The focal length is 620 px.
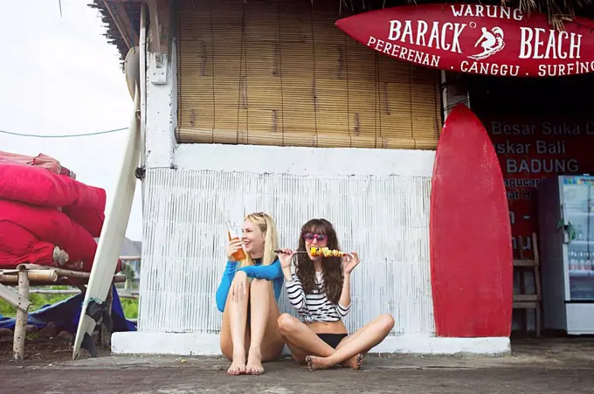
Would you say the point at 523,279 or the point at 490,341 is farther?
the point at 523,279

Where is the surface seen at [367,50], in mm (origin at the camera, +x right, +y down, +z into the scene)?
(583, -1217, 5172)

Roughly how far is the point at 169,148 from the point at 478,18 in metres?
2.52

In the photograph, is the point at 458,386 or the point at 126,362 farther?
the point at 126,362

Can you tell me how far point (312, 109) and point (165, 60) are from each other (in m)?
1.21

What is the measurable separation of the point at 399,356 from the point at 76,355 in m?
2.32

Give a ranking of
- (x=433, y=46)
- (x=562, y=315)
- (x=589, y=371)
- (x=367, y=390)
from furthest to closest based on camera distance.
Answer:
(x=562, y=315) > (x=433, y=46) > (x=589, y=371) > (x=367, y=390)

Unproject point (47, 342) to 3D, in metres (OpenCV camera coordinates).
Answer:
(-2.30, 1.34, 5.74)

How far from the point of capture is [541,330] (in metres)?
7.05

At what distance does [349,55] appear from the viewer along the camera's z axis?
5137 mm

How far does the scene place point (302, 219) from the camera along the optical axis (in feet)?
15.8

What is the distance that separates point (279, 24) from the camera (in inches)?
200

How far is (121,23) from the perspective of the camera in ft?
17.3

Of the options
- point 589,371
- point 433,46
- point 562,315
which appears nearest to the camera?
point 589,371

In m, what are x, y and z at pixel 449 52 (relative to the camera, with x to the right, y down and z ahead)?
(1.12, -1.06, 4.58)

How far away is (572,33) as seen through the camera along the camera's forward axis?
4.65 meters

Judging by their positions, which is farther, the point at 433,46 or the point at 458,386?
the point at 433,46

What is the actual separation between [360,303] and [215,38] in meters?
2.40

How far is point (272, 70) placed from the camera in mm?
5039

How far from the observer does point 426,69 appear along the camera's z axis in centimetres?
525

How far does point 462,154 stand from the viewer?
488 cm

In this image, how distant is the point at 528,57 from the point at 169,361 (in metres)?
3.37

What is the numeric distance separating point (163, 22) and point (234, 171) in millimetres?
1277
